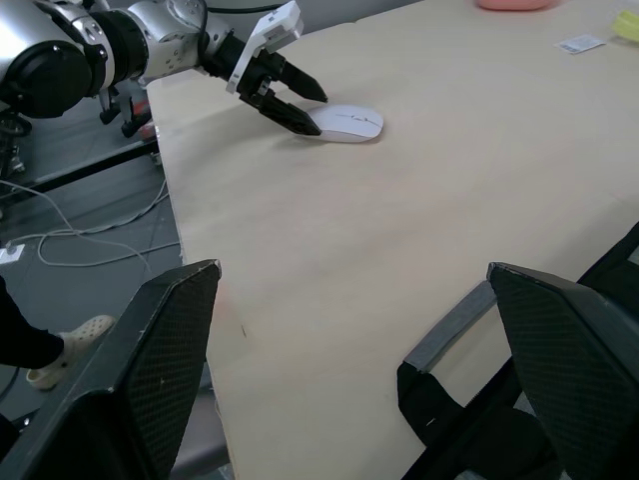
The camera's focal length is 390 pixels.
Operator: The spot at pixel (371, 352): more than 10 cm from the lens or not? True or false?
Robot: true
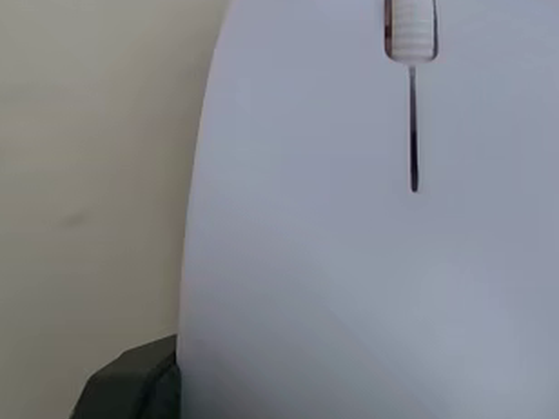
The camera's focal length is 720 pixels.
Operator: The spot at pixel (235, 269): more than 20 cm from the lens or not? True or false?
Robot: false
